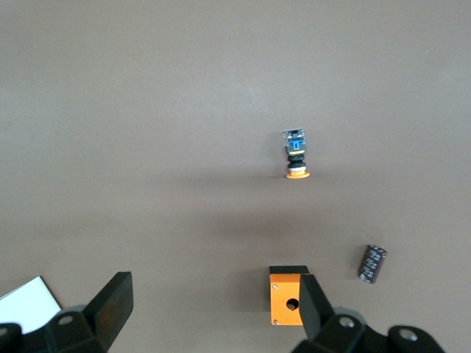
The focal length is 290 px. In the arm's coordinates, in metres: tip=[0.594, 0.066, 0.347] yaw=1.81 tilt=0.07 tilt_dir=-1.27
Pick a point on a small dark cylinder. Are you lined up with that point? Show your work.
Small dark cylinder: at (373, 264)
Going straight down, the gripper lands at: (243, 187)
Offset right in the image ≈ 0.224 m
Offset up in the image ≈ -0.133 m
Image right, in the arm's axes = (cos(yaw), sin(yaw)) = (cos(1.81), sin(1.81)) = (-0.237, 0.972)
Image up, in the arm's axes = (-sin(yaw), cos(yaw)) = (-0.972, -0.237)
Move = offset right · image right + offset up · image up = 0.224 · (-0.237, 0.972) + (-0.133) · (-0.972, -0.237) = (0.076, 0.249) m
New position = tip + move = (0.594, 0.066) + (0.076, 0.249) = (0.670, 0.315) m
Distance to move = √(0.076² + 0.249²) = 0.260 m
Lined up (within 0.02 m)? 0.260 ≥ 0.02, so no
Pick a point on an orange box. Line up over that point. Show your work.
Orange box: at (288, 298)
Going straight down, the gripper lands at: (243, 187)
Offset right in the image ≈ 0.074 m
Offset up in the image ≈ -0.180 m
Image right, in the arm's axes = (cos(yaw), sin(yaw)) = (cos(1.81), sin(1.81)) = (-0.237, 0.972)
Image up, in the arm's axes = (-sin(yaw), cos(yaw)) = (-0.972, -0.237)
Move = offset right · image right + offset up · image up = 0.074 · (-0.237, 0.972) + (-0.180) · (-0.972, -0.237) = (0.157, 0.115) m
New position = tip + move = (0.594, 0.066) + (0.157, 0.115) = (0.751, 0.181) m
Distance to move = √(0.157² + 0.115²) = 0.195 m
Lined up before moving (within 0.02 m)? 0.195 ≥ 0.02, so no
